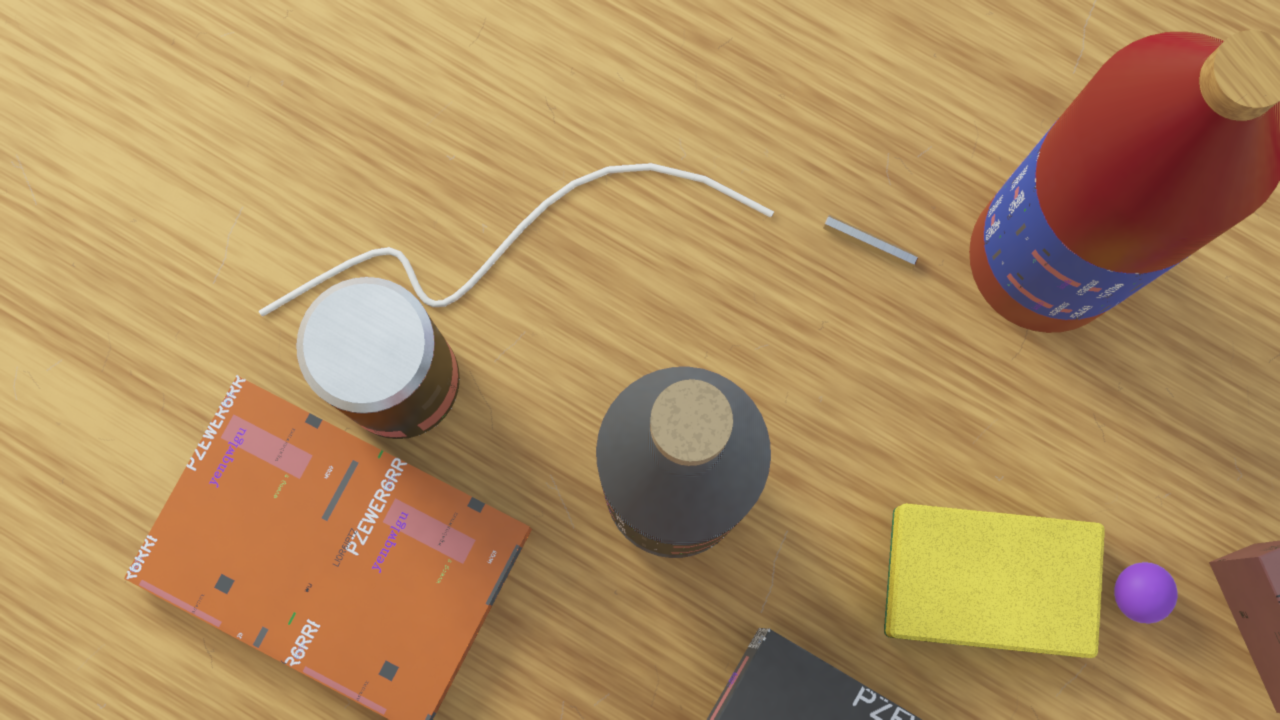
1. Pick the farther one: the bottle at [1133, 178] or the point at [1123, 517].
The point at [1123, 517].
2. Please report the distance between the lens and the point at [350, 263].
909 millimeters.
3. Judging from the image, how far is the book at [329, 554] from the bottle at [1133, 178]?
452 millimeters.
